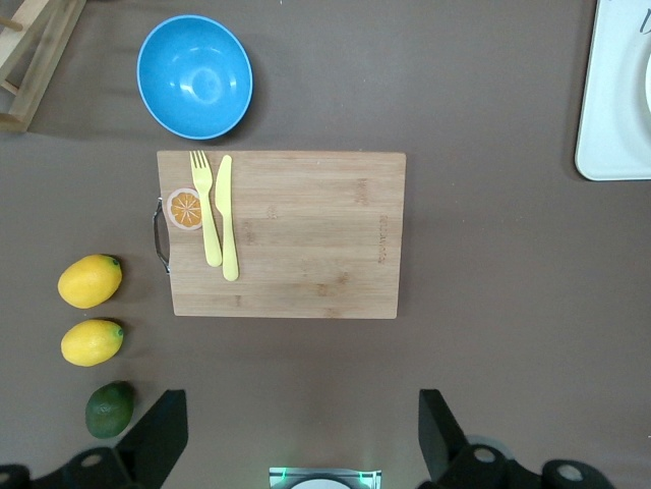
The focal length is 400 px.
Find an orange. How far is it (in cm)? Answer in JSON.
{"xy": [184, 209], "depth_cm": 53.2}
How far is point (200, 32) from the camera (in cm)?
45.5
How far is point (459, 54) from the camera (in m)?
0.49
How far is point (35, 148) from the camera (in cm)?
52.6
